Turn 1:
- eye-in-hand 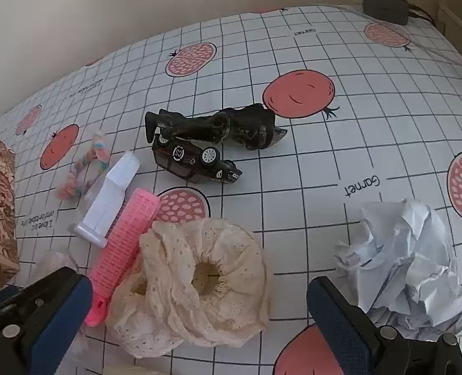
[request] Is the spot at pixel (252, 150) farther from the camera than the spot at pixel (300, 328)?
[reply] yes
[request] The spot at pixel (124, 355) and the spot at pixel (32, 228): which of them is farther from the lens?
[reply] the spot at pixel (32, 228)
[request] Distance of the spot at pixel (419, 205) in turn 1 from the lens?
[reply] 11.2 centimetres
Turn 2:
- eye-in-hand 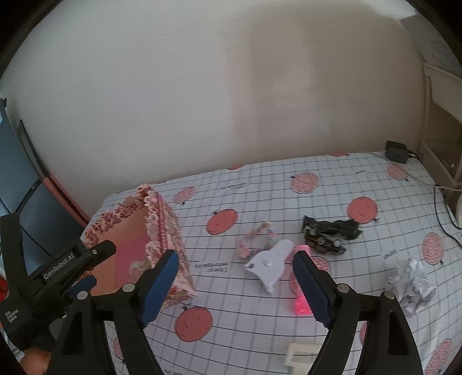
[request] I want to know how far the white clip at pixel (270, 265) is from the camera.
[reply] 26.0 centimetres
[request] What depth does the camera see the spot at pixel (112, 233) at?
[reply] 40.0 centimetres
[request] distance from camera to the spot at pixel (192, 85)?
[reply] 40.8 centimetres
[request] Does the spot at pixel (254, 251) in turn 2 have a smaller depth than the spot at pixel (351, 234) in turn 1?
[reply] no
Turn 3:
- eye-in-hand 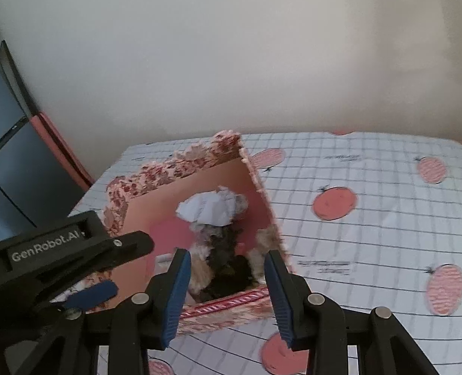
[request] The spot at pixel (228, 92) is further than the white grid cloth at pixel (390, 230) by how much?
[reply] 28.8 centimetres
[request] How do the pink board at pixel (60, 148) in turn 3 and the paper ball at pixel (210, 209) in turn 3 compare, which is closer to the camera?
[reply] the paper ball
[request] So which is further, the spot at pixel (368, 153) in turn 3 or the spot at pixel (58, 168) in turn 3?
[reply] the spot at pixel (58, 168) in turn 3
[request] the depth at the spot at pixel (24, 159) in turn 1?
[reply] 30.3 centimetres
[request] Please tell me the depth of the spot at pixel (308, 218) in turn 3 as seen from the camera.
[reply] 31.2 centimetres
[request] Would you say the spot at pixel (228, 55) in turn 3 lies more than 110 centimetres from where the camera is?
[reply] no
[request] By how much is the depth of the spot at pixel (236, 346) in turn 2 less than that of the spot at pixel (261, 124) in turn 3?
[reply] 36.2 centimetres
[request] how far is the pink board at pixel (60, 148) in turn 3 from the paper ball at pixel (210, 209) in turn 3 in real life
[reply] 135.4 centimetres
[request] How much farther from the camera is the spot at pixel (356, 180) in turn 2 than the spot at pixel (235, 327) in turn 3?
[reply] 10.0 centimetres
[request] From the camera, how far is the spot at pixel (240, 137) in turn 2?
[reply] 51.0 centimetres
